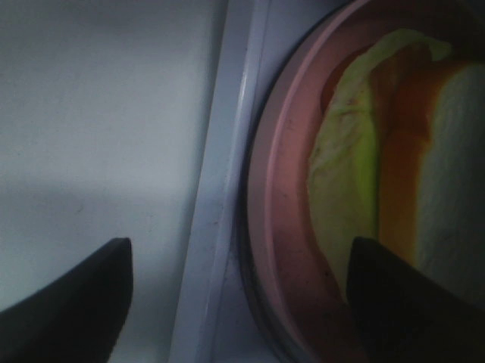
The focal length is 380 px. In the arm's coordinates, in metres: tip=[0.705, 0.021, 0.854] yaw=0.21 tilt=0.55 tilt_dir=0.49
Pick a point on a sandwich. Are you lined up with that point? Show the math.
Sandwich: pixel (424, 166)
Where the gripper would land: (138, 185)
Error right in the picture: about 0.114 m
Error up in the picture: about 0.018 m
Picture right, in the arm's axes = (cos(yaw), sin(yaw)) = (cos(0.21), sin(0.21)) = (0.978, 0.208)
Picture up, in the arm's axes = (-sin(yaw), cos(yaw)) = (-0.208, 0.978)
Move = error right * picture right + error up * picture up = 0.114 * (0.978, 0.208) + 0.018 * (-0.208, 0.978) = (0.108, 0.041) m
New position = tip + move = (0.705, 0.021) + (0.108, 0.041) = (0.813, 0.062) m
Distance to move = sqrt(0.108^2 + 0.041^2) = 0.116 m
Lined up (within 0.02 m)? 0.116 >= 0.02, so no
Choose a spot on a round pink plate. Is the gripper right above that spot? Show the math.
Round pink plate: pixel (280, 211)
Where the gripper would land: (138, 185)
Error right in the picture: about 0.054 m
Error up in the picture: about -0.006 m
Picture right, in the arm's axes = (cos(yaw), sin(yaw)) = (cos(0.21), sin(0.21)) = (0.978, 0.208)
Picture up, in the arm's axes = (-sin(yaw), cos(yaw)) = (-0.208, 0.978)
Move = error right * picture right + error up * picture up = 0.054 * (0.978, 0.208) + (-0.006) * (-0.208, 0.978) = (0.054, 0.005) m
New position = tip + move = (0.705, 0.021) + (0.054, 0.005) = (0.759, 0.026) m
Distance to move = sqrt(0.054^2 + 0.005^2) = 0.054 m
Lined up (within 0.02 m)? 0.054 >= 0.02, so no
